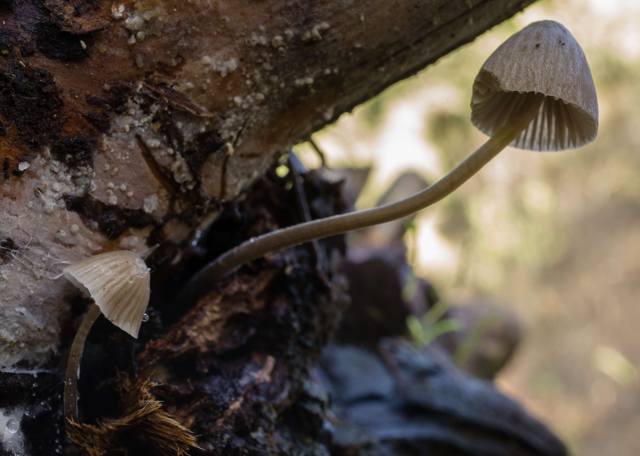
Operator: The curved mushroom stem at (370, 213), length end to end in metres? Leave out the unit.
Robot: 0.051
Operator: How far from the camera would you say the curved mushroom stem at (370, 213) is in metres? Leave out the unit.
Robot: 0.059
